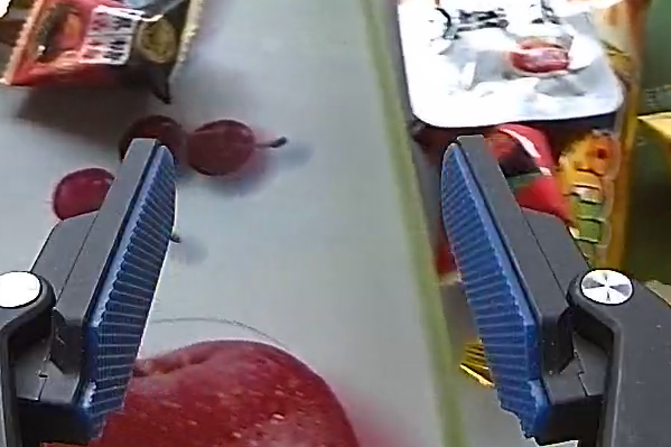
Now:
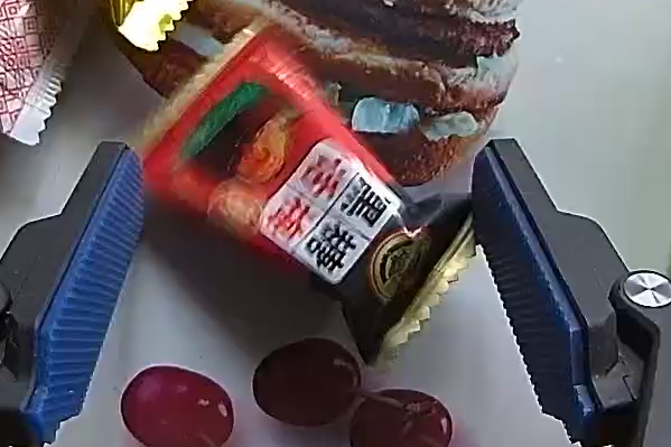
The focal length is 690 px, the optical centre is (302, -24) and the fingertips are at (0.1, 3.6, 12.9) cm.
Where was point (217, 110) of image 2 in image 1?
[43, 28]
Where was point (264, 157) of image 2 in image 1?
[72, 33]
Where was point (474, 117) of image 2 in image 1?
out of view
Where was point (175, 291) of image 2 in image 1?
[59, 133]
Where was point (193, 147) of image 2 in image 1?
[37, 54]
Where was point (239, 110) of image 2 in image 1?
[53, 22]
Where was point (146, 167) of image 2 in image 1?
[16, 76]
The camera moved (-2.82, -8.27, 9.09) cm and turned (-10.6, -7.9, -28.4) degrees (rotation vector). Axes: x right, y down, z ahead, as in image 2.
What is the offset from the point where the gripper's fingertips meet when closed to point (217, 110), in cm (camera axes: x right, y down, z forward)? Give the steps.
In image 1: (43, 28)
Lens distortion: significant, but it mostly cancels in the depth
With the camera's turn undone = (43, 28) rotated by (10.6, 7.9, 28.4) degrees = (177, -199)
Parallax in y = -199 - 110 = -309 px
Pixels from centre = -199 - (-24) = -175 px
Depth = (focal length × move down - pixels from centre × move ahead) / parallax = (690 × (-8.27) - (-175) × 9.09) / (-309) = (-5706.3 - (-1590.75)) / (-309) = -4115.55 / (-309) = 13.3 cm
Right of the camera = (x - centre x) × depth / focal length = (217 - 302) × 13.3 / 690 = -1.6 cm
Down from the camera = (y - centre y) × depth / focal length = (110 - (-24)) × 13.3 / 690 = 2.6 cm
From the fingertips = (right, down, depth) - fingertips = (-1.6, 2.6, 13.3) - (0.1, 3.6, 12.9) = (-1.7, -1.0, 0.4) cm
Is that point where the fingertips would close? maybe
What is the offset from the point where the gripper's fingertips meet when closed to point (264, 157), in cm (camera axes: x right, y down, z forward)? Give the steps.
In image 1: (72, 33)
Lens distortion: small
With the camera's turn undone = (72, 33) rotated by (10.6, 7.9, 28.4) degrees = (199, -181)
Parallax in y = -181 - 157 = -338 px
Pixels from centre = -181 - (-24) = -157 px
Depth = (focal length × move down - pixels from centre × move ahead) / parallax = (690 × (-8.27) - (-157) × 9.09) / (-338) = (-5706.3 - (-1427.13)) / (-338) = -4279.17 / (-338) = 12.7 cm
Right of the camera = (x - centre x) × depth / focal length = (264 - 302) × 12.7 / 690 = -0.7 cm
Down from the camera = (y - centre y) × depth / focal length = (157 - (-24)) × 12.7 / 690 = 3.3 cm
From the fingertips = (right, down, depth) - fingertips = (-0.7, 3.3, 12.7) - (0.1, 3.6, 12.9) = (-0.8, -0.3, -0.2) cm
Is that point where the fingertips would close? yes
